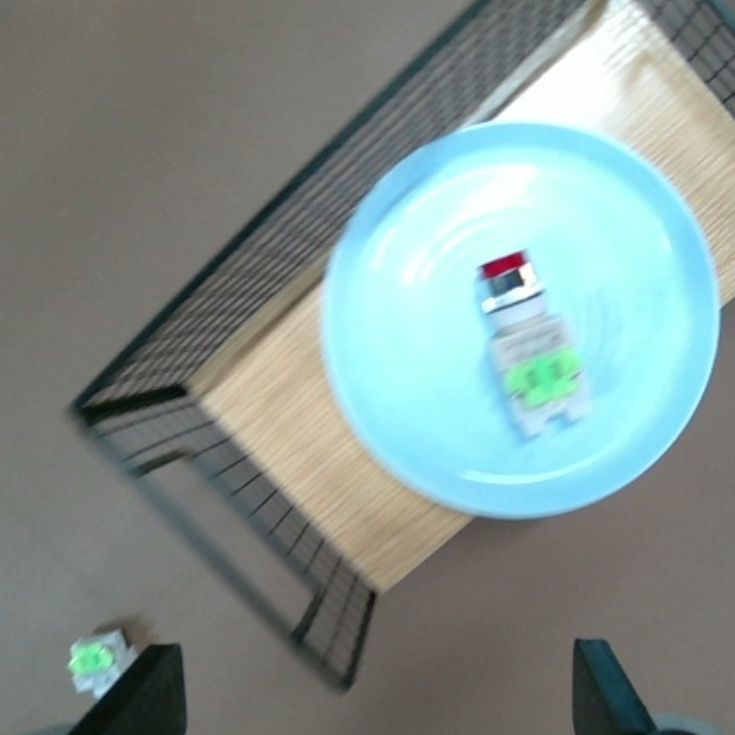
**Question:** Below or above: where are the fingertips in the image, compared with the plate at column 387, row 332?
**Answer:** In the image, the fingertips are below the plate at column 387, row 332.

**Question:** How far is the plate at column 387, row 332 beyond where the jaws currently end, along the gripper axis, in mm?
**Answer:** About 170 millimetres, forward only.

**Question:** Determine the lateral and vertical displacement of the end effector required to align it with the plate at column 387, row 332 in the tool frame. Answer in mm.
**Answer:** It's 8 millimetres to the left and 84 millimetres up in the gripper's frame.

